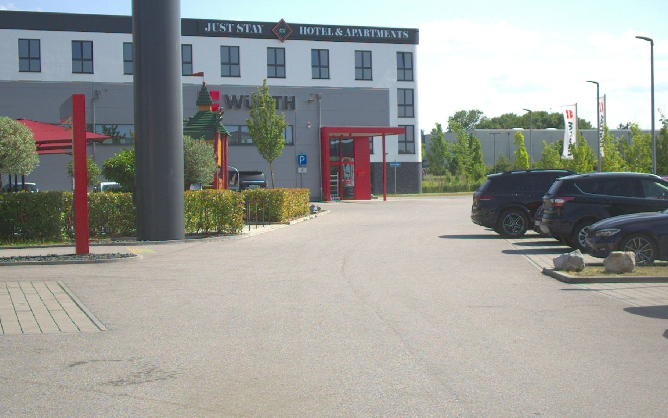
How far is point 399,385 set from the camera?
9820mm

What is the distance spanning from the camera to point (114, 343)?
1256 centimetres

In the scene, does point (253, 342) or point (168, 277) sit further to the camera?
point (168, 277)

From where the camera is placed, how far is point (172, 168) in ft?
102

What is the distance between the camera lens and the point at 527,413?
28.5ft

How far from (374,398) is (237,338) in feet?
12.8

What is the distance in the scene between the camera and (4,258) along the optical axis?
2433cm

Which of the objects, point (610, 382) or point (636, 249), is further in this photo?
point (636, 249)

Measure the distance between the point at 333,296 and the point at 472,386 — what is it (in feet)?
25.6

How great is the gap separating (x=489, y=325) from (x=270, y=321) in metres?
2.53

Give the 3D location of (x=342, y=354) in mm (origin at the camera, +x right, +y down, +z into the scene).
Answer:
(77, 1338, 11652)

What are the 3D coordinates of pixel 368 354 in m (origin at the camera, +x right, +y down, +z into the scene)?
(0.32, 1.34, 11.65)

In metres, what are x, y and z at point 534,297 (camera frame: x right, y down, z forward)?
(2.75, 1.21, 17.32)

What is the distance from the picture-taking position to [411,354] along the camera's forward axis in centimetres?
1167

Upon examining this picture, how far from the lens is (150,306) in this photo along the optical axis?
16340 mm

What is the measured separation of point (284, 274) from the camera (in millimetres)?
21649

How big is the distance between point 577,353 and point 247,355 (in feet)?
10.0

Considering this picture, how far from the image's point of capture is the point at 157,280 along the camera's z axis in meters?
20.2

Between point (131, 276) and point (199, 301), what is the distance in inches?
170

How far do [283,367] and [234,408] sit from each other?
193cm

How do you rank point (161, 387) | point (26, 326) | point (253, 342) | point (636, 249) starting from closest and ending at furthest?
point (161, 387)
point (253, 342)
point (26, 326)
point (636, 249)

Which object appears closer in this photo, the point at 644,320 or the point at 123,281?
the point at 644,320

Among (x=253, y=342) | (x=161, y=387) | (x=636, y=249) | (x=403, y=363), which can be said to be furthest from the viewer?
(x=636, y=249)
